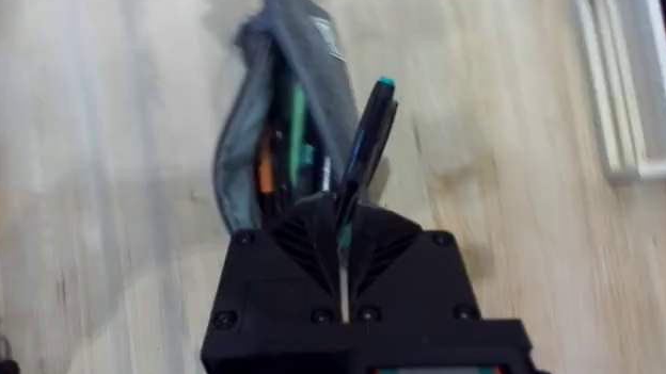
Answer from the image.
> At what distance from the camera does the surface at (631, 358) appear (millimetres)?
337 mm
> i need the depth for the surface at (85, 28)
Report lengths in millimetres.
367 mm
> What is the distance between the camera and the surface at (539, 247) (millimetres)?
344 mm
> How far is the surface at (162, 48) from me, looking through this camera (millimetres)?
364 mm
